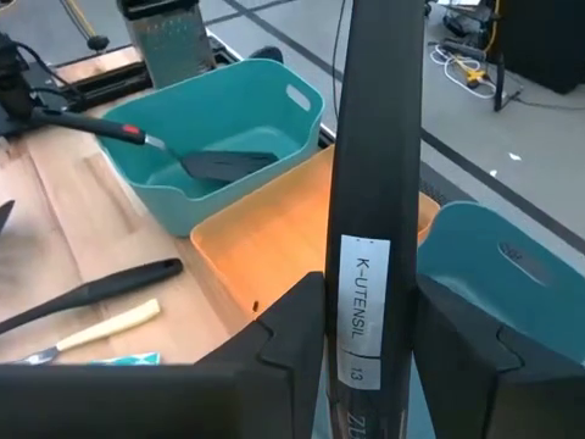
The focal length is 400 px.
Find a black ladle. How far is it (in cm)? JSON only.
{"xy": [135, 278], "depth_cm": 47.2}
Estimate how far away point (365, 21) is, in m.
0.093
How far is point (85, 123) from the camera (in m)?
0.474
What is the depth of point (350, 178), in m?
0.093
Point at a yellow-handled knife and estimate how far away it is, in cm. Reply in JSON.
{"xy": [143, 312], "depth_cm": 45.3}
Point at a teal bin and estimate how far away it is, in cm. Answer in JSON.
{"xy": [246, 107], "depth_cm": 64.1}
